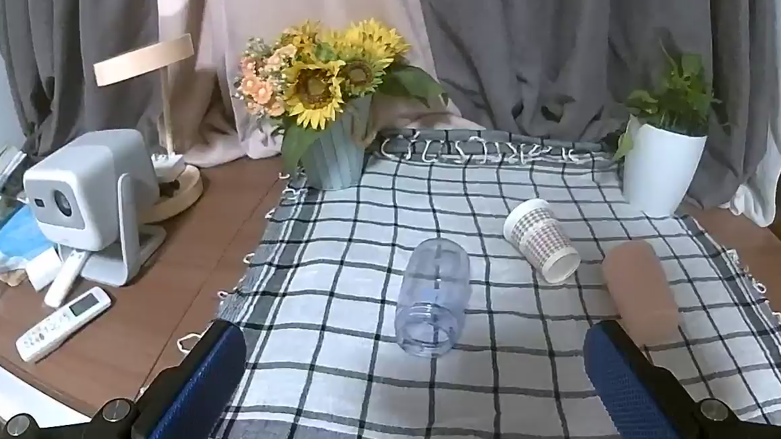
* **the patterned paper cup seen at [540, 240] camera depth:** 48.0 cm.
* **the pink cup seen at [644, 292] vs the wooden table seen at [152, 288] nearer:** The pink cup.
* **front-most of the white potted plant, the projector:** The projector.
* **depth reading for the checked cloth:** 32.7 cm.
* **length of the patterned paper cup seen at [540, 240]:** 11.3 cm.
